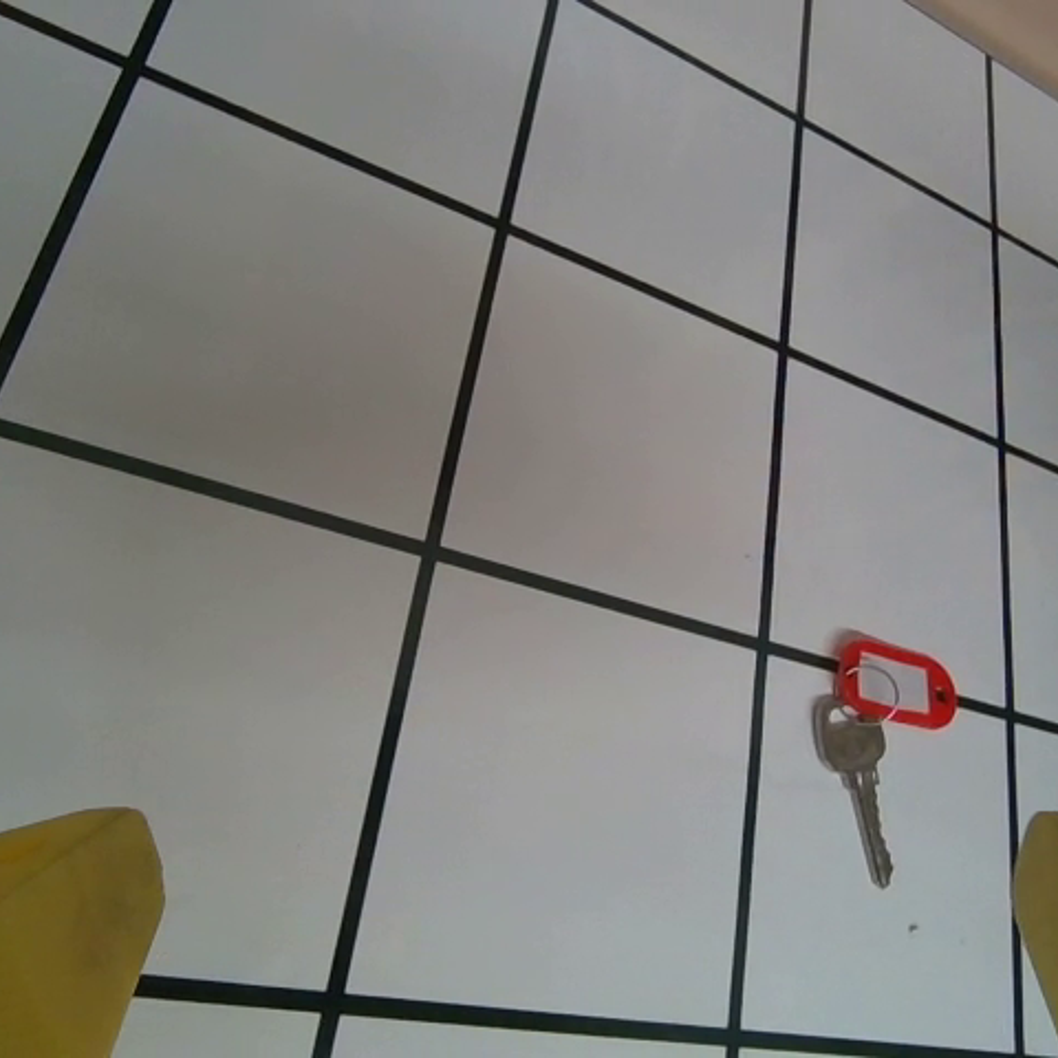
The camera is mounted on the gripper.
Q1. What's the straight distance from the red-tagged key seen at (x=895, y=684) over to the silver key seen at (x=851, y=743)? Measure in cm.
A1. roughly 2.2 centimetres

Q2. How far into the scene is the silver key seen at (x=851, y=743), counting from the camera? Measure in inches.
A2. roughly 10.0 inches

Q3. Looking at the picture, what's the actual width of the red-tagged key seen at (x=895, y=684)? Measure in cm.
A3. roughly 2.4 centimetres

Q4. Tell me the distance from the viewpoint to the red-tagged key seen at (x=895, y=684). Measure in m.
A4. roughly 0.257 metres

